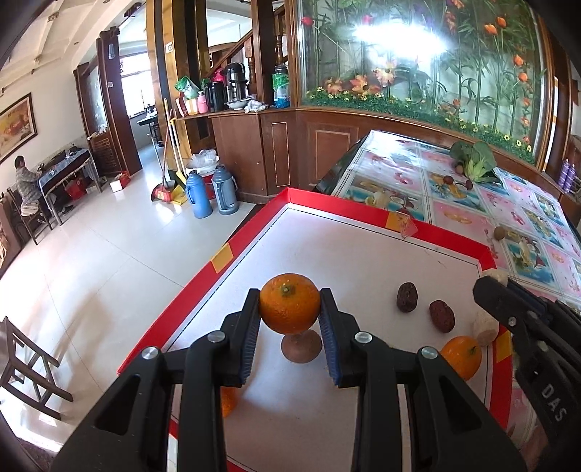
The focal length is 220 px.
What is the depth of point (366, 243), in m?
0.227
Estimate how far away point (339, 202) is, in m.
0.247
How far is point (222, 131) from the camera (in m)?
1.422
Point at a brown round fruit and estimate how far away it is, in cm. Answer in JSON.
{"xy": [440, 313], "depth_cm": 14.1}
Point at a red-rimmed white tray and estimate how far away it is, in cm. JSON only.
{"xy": [291, 420], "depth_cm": 10.5}
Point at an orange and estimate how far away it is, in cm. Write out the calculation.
Position in the image: (289, 307)
Opposite edges: (259, 303), (320, 303)
Size in pixels = 320 - 259 = 61 px
Physical size ≈ 3.0 cm
Distance from the camera = focal length · physical size / size in pixels = 220 · 3.0 / 61 = 10.8 cm
